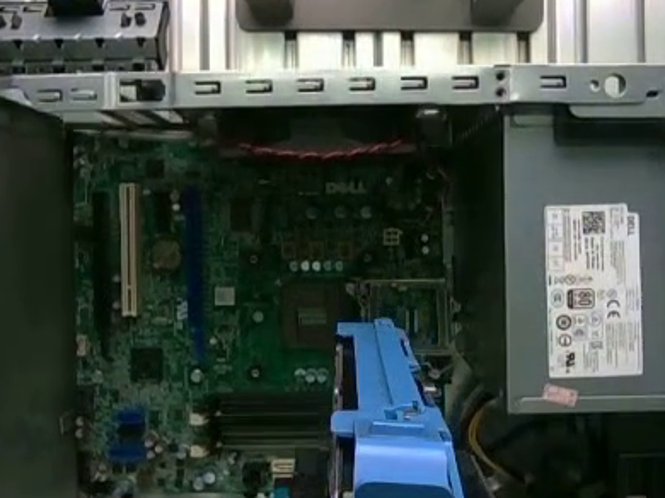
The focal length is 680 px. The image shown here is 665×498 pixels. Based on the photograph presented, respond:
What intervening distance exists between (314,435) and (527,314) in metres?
0.198

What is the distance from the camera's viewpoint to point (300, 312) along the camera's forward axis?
1.465ft

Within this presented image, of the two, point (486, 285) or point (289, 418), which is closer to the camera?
point (486, 285)

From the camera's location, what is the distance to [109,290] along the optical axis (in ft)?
1.462

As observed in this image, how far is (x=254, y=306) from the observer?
0.448 metres

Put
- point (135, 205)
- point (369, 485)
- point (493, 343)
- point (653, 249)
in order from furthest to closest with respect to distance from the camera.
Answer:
1. point (135, 205)
2. point (493, 343)
3. point (653, 249)
4. point (369, 485)

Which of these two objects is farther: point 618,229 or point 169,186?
point 169,186

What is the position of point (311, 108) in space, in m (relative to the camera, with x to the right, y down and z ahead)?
(-0.009, -0.060, 0.287)

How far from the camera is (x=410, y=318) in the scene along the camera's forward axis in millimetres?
444

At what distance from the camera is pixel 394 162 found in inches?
17.34

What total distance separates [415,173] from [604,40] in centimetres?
16.4

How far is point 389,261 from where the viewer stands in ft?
1.454

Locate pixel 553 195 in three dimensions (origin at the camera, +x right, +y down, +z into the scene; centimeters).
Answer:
(9.9, -2.4, 30.0)

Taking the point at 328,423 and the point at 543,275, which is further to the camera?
the point at 328,423

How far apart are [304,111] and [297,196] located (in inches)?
6.00

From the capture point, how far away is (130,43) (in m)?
0.326

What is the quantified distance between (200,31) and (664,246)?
32.5 cm

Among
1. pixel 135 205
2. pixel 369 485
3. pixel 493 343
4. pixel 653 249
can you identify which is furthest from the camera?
pixel 135 205

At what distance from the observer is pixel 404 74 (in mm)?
284

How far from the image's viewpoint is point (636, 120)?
0.286 m

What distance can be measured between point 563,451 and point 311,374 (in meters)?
0.178

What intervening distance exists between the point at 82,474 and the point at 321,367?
174mm

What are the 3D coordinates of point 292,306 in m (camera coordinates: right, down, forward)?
(-0.026, 0.037, 0.446)
